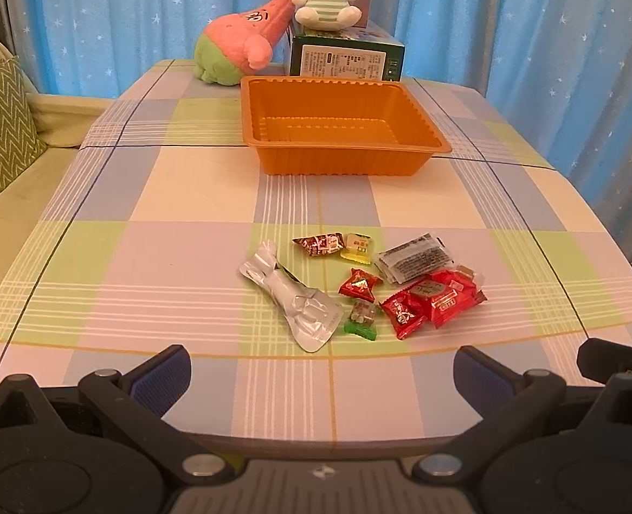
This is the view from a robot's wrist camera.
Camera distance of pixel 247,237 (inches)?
16.9 in
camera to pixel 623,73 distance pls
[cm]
80.5 cm
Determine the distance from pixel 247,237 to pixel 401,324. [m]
0.186 m
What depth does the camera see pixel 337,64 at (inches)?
26.1 in
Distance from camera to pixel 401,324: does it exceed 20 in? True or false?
False
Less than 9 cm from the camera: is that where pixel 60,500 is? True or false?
True
